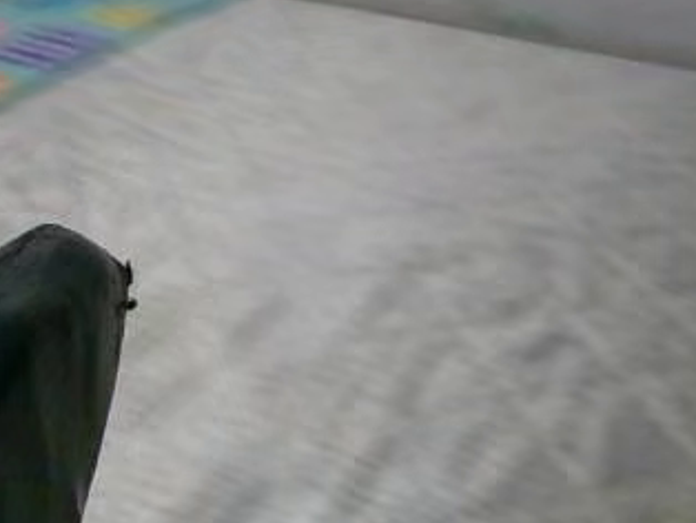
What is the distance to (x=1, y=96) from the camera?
113.0 centimetres

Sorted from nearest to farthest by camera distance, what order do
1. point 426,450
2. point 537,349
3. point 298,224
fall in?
1. point 426,450
2. point 537,349
3. point 298,224

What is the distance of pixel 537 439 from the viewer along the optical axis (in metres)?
0.639

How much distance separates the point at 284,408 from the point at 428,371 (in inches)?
4.61

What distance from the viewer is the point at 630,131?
3.489ft

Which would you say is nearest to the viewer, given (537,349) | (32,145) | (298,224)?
(537,349)

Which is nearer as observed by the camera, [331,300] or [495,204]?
[331,300]

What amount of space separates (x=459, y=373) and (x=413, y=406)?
54mm

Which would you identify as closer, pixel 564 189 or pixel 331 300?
pixel 331 300

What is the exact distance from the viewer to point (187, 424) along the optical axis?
2.110ft

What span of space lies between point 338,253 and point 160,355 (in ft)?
0.660

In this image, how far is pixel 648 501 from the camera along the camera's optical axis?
1.947ft

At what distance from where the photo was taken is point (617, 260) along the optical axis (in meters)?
0.833

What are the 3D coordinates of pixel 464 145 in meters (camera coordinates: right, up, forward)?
(0.132, 0.133, 1.029)

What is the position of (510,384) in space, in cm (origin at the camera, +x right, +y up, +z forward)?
(12.3, -9.3, 68.6)

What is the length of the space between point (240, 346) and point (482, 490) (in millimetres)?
225

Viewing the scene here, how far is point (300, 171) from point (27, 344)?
0.895 metres

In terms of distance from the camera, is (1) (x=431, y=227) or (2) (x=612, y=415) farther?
(1) (x=431, y=227)

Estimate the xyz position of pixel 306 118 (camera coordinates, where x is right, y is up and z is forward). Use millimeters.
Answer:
(-49, 172, 1082)

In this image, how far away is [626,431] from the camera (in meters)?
0.648

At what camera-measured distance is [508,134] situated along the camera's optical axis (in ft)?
3.456

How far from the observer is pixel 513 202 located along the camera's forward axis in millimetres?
916

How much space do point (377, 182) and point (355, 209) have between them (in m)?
0.060
